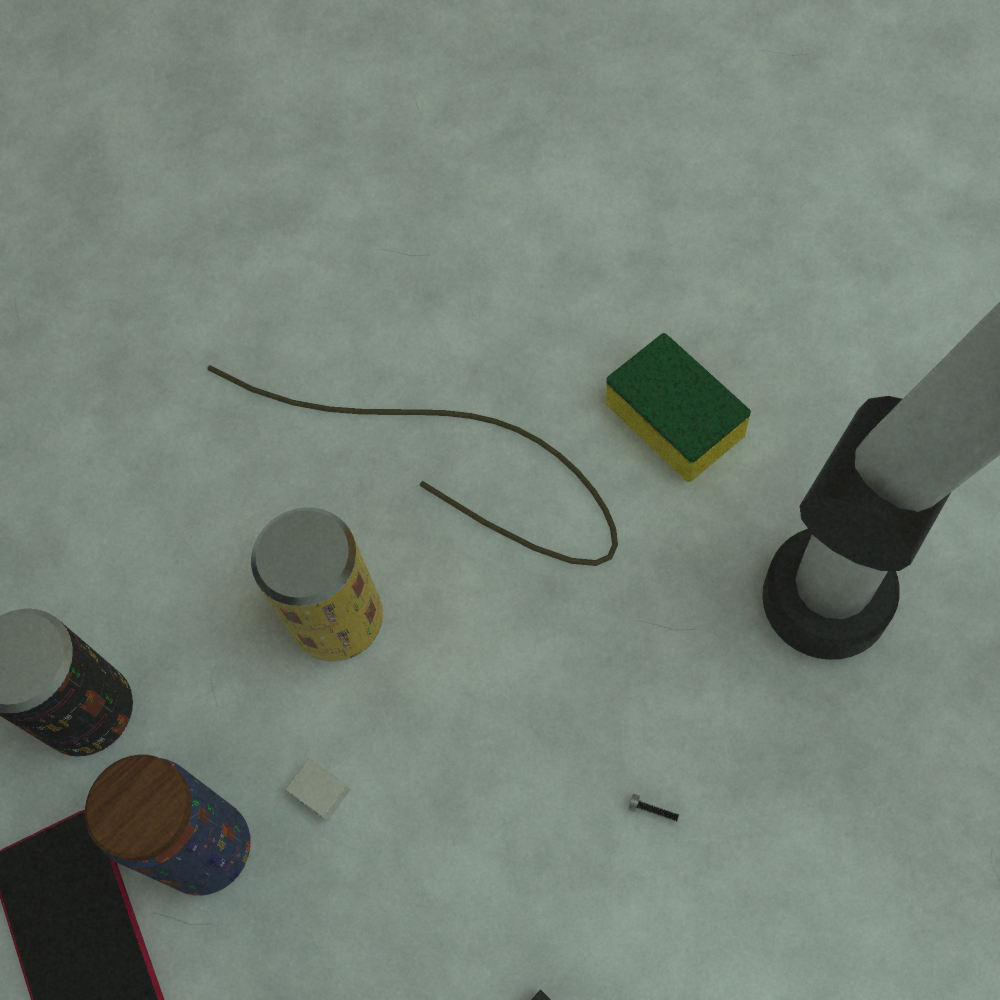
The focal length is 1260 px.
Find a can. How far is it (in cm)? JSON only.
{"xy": [318, 583], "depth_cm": 77.3}
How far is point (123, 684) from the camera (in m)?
0.860
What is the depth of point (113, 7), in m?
1.152
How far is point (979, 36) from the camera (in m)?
1.075
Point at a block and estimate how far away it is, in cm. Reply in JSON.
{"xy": [318, 789], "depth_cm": 82.8}
